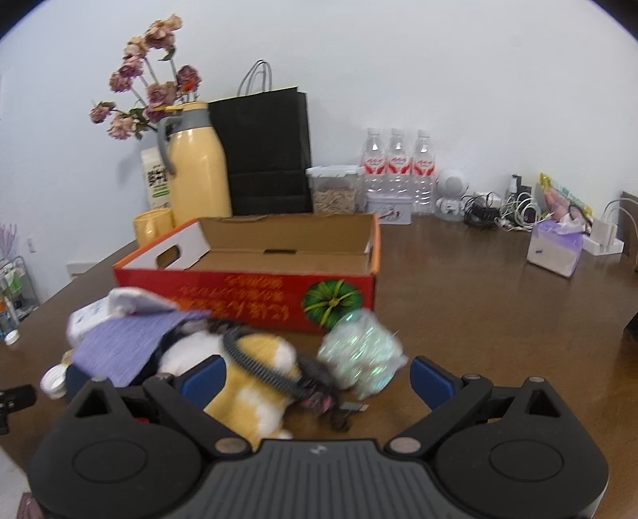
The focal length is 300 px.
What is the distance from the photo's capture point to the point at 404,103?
25.05 inches

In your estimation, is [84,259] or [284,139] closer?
[284,139]

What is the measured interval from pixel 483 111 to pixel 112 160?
121.2 centimetres

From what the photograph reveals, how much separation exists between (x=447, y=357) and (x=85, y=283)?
2.089 ft

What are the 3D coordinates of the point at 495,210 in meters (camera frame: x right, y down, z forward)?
(0.451, -0.199, 0.649)

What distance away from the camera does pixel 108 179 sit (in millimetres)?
845

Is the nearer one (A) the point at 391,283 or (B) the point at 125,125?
(A) the point at 391,283

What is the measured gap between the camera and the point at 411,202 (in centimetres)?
64.1

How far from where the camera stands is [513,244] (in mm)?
544

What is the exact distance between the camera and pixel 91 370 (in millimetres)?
201

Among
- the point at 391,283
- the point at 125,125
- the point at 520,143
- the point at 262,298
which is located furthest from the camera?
the point at 520,143

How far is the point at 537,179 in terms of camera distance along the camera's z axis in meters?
0.650

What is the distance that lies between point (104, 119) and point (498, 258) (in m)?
1.051

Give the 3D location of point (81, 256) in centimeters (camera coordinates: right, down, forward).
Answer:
(-109.5, -14.3, 103.3)

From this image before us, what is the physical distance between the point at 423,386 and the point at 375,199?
0.585m

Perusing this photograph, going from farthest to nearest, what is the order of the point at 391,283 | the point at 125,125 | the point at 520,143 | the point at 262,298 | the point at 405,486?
1. the point at 520,143
2. the point at 125,125
3. the point at 391,283
4. the point at 262,298
5. the point at 405,486

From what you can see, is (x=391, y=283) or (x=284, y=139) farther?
(x=284, y=139)

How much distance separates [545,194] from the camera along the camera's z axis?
0.616 meters

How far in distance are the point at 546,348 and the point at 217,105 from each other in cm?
82.0

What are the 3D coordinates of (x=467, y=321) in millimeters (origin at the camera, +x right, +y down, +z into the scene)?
(173, 39, 316)

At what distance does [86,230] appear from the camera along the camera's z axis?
964 millimetres

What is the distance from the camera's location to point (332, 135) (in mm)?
709

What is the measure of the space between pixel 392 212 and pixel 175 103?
1.972 feet
